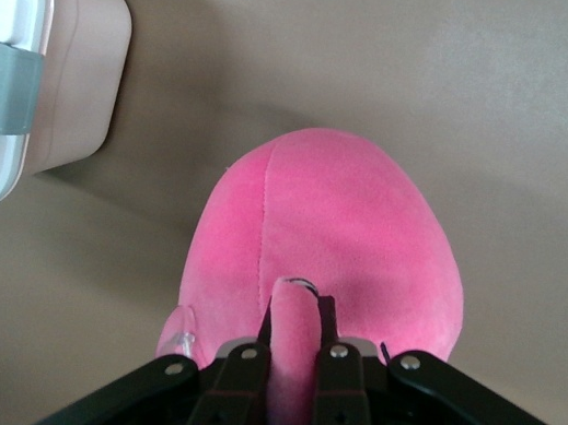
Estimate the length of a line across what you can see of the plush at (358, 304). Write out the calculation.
Actual span ≈ 12.8 cm
Opposite edges: (204, 212), (447, 358)
Span in the image = sqrt((447 - 204)^2 + (358 - 212)^2) = 283 px
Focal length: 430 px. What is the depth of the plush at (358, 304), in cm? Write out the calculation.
Distance = focal length * actual span / span in the image = 430 * 12.8 / 283 = 19.4 cm
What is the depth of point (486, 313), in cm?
42.4
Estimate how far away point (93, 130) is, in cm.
43.2
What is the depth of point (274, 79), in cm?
42.4
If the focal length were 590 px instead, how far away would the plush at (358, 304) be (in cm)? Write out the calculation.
Distance = focal length * actual span / span in the image = 590 * 12.8 / 283 = 26.7 cm
